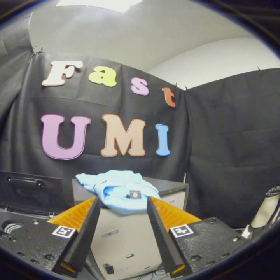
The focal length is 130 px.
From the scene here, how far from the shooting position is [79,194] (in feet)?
0.860

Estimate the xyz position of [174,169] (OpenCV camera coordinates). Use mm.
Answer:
(303, 284, 1041)

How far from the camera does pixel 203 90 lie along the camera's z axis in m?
1.190

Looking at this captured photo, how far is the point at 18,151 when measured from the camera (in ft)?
1.568

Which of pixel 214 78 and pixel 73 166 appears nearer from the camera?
pixel 73 166

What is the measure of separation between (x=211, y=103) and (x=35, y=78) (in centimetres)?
154.5

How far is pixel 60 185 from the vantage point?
16.50 inches

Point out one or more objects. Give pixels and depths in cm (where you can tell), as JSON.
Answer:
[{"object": "dark handle", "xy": [25, 182], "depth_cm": 31.8}, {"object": "pale cabinet", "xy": [124, 237], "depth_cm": 26.3}, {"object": "light blue garment", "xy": [120, 188], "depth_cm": 29.1}, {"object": "washing machine", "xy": [5, 221]}]

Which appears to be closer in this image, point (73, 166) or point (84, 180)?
point (84, 180)

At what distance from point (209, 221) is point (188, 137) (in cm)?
124.9

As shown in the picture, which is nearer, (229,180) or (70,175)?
(70,175)

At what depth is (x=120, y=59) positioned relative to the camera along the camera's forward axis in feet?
4.920

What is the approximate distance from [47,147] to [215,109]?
4.718 feet

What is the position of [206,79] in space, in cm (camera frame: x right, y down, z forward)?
(81.8, -83.2, 122.5)

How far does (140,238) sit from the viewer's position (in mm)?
291

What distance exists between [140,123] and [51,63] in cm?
88.4

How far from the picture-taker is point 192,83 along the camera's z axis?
53.35 inches

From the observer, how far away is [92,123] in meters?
0.734
